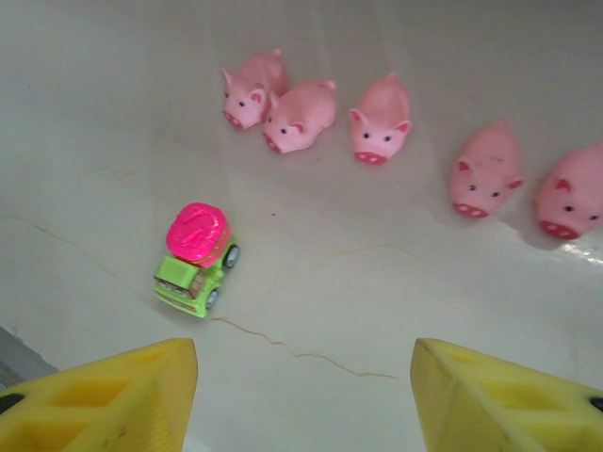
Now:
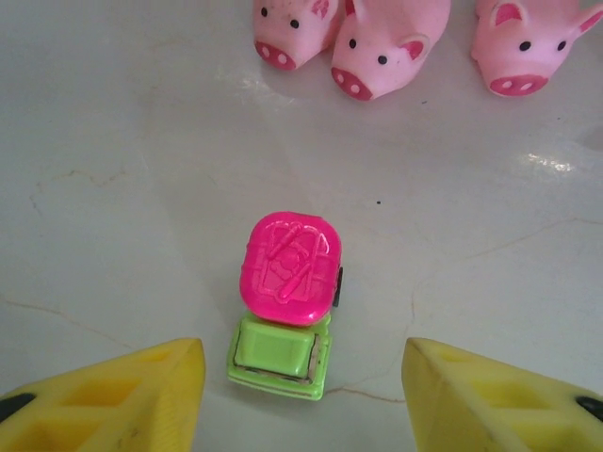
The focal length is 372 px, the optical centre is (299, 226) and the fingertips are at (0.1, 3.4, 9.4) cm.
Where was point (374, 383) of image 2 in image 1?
[241, 319]
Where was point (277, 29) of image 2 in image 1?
[232, 105]
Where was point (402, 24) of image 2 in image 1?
[297, 114]
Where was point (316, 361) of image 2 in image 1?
[199, 286]
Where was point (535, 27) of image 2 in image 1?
[370, 126]
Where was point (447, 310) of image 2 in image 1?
[296, 284]
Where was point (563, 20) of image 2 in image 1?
[388, 125]
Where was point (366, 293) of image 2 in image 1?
[251, 265]
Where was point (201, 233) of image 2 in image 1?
[166, 215]
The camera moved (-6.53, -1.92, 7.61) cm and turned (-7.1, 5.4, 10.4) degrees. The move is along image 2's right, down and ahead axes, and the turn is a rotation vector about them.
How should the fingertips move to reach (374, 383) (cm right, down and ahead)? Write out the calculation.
Same point in image 1: (241, 319)
Lens distortion: small
Without the rotation = (241, 319) rotated by (7.1, -5.4, -10.4) degrees = (220, 285)
Shift in x = 220 - 374 = -154 px
Pixels from centre = 220 - 299 = -79 px
Depth = (focal length * move right - pixels from centre * move ahead) / shift = (372 * (-6.53) - (-79) * 7.61) / (-154) = (-2429.16 - (-601.19)) / (-154) = -1827.97 / (-154) = 11.9 cm
Right of the camera = (x - centre x) * depth / focal length = (374 - 299) * 11.9 / 372 = 2.4 cm
Down from the camera = (y - centre y) * depth / focal length = (383 - 226) * 11.9 / 372 = 5.0 cm
Offset = (right, down, depth) - fingertips = (2.4, 5.0, 11.9) - (0.1, 3.4, 9.4) = (2.3, 1.6, 2.5) cm
Between the fingers? no
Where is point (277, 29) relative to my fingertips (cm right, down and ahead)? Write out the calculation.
Same point in image 1: (232, 105)
Lens distortion: small
Without the rotation = (232, 105) rotated by (7.1, -5.4, -10.4) degrees = (164, 67)
Shift in x = 164 - 277 = -113 px
Pixels from centre = 164 - 299 = -135 px
Depth = (focal length * move right - pixels from centre * move ahead) / shift = (372 * (-6.53) - (-135) * 7.61) / (-113) = (-2429.16 - (-1027.35)) / (-113) = -1401.81 / (-113) = 12.4 cm
Right of the camera = (x - centre x) * depth / focal length = (277 - 299) * 12.4 / 372 = -0.7 cm
Down from the camera = (y - centre y) * depth / focal length = (29 - 226) * 12.4 / 372 = -6.6 cm
Offset = (right, down, depth) - fingertips = (-0.7, -6.6, 12.4) - (0.1, 3.4, 9.4) = (-0.8, -10.0, 3.0) cm
Between the fingers? no
